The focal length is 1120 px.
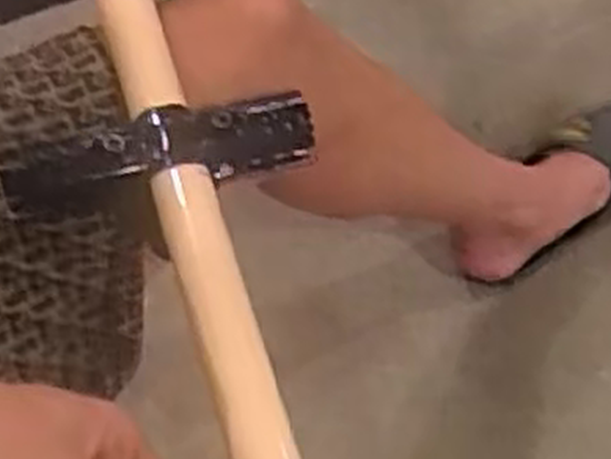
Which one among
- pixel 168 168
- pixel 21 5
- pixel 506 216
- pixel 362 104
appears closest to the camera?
pixel 168 168

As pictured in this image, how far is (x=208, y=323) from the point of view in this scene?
18.82 inches

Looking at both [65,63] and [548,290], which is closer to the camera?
[65,63]

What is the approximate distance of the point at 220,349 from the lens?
473 mm

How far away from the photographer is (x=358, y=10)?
104.7 cm

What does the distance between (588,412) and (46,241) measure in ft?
1.881

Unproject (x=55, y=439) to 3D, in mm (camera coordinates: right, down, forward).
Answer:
(-88, 74, 400)

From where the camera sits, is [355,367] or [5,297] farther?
[355,367]

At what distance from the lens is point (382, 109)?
2.221 feet

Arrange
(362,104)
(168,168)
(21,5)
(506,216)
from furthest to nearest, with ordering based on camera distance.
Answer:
(506,216) → (362,104) → (21,5) → (168,168)

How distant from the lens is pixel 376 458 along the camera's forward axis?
951mm

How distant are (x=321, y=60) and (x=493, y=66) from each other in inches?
18.68

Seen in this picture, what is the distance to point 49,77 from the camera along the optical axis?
0.541 meters

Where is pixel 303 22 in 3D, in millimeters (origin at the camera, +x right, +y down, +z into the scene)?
(-1, -108, 585)

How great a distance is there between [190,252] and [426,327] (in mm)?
517

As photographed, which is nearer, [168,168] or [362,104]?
[168,168]

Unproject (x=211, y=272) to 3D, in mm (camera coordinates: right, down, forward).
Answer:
(-40, 18, 483)

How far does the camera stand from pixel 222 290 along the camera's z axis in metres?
0.481

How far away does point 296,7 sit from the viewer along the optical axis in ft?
1.895

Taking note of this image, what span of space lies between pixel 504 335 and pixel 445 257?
0.288ft

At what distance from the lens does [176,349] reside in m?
0.913

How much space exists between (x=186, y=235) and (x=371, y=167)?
0.219 metres

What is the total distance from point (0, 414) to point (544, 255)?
0.657 m
